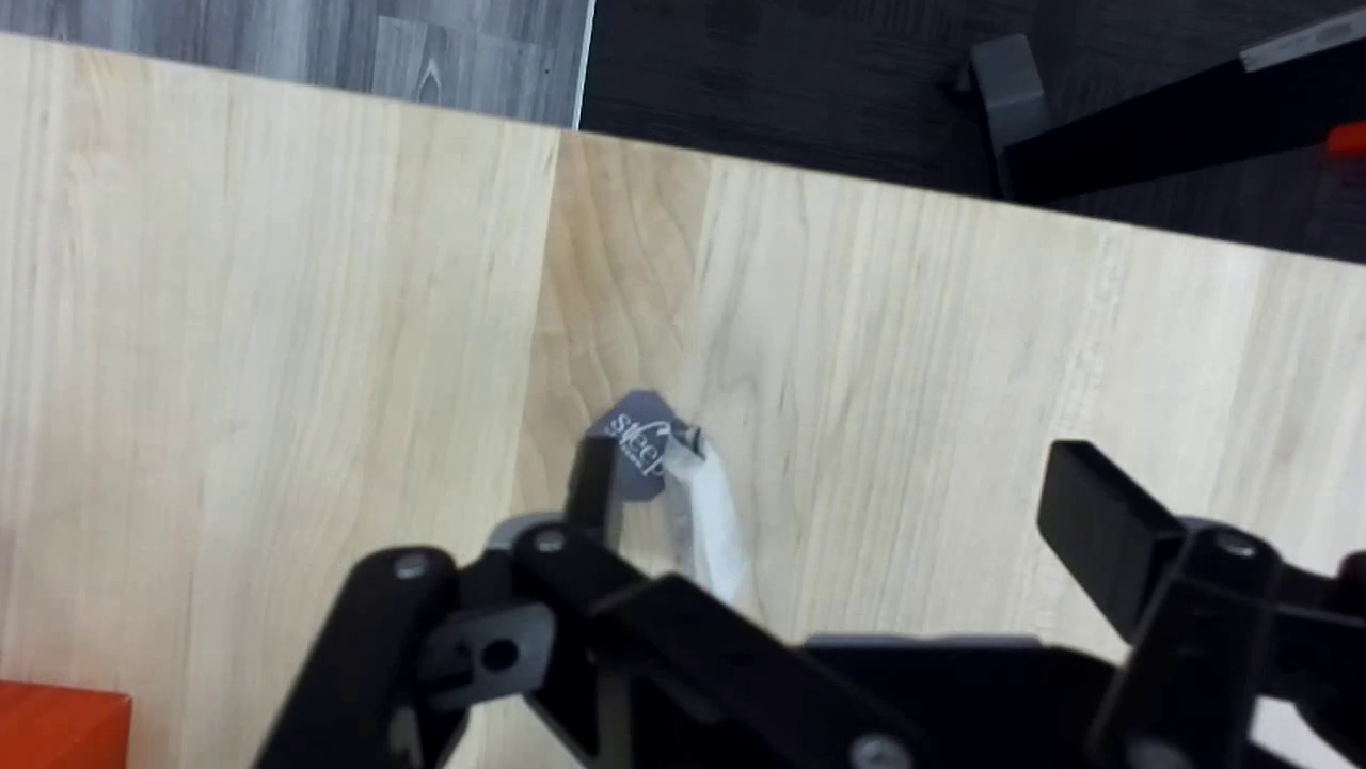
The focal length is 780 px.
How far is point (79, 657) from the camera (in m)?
0.221
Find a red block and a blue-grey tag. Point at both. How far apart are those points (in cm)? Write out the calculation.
Red block: at (64, 724), depth ≈ 20.7 cm
Blue-grey tag: at (637, 423), depth ≈ 22.5 cm
Difference across the image ≈ 17.0 cm
Depth difference = 22.5 − 20.7 = 1.8 cm
Total distance = √(difference across the image² + depth difference²) = √(17.0² + 1.8²) = 17.1 cm
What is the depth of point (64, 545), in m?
0.218
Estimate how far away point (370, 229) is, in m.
0.215
